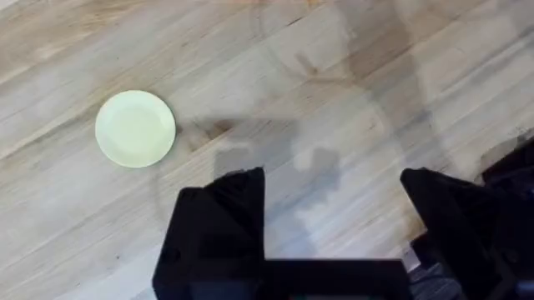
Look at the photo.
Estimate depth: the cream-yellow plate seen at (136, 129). Somewhere near 45.9 cm.
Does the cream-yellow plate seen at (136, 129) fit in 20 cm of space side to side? Yes.
